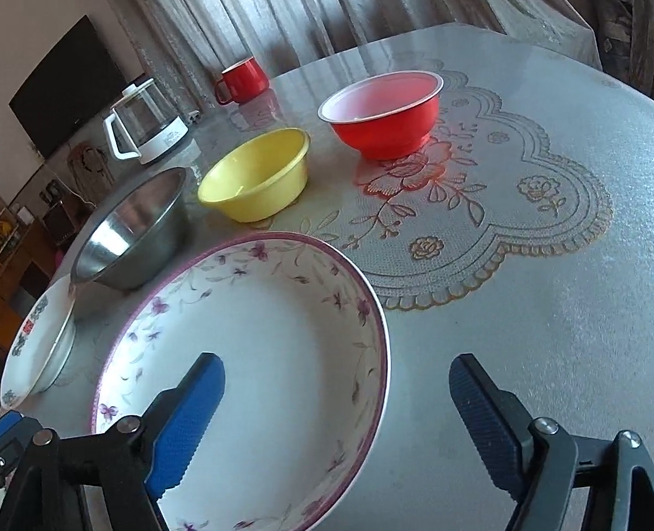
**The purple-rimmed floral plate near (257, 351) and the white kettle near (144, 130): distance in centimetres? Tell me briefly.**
approx 62.8 centimetres

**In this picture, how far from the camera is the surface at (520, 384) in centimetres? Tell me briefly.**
Around 13.1 centimetres.

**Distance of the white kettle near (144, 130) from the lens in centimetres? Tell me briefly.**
Roughly 59.2 centimetres.

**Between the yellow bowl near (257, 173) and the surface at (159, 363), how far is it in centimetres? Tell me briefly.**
Straight line: 21.4 centimetres.

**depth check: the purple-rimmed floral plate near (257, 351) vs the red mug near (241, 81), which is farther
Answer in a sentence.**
It's the red mug.

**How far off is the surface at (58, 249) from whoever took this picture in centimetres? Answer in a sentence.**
The camera is 217.5 centimetres from the surface at (58, 249).

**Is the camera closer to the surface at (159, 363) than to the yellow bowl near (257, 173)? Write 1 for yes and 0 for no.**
1

